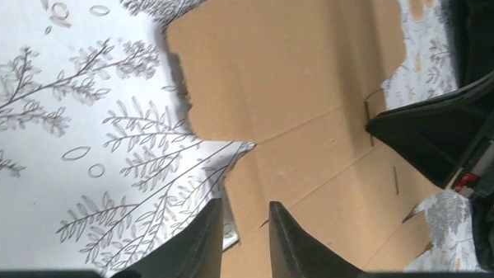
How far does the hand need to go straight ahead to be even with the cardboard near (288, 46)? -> Approximately 13.0 cm
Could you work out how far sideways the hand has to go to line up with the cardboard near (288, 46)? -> 2.6 cm right
